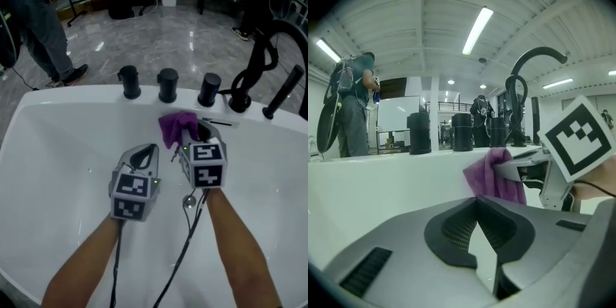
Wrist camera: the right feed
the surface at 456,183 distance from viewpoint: 19.6 cm
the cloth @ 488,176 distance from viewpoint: 17.3 cm
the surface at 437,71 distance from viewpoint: 223.0 cm
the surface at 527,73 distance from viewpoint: 199.4 cm
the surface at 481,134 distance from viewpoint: 182.8 cm
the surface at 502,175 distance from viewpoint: 16.0 cm
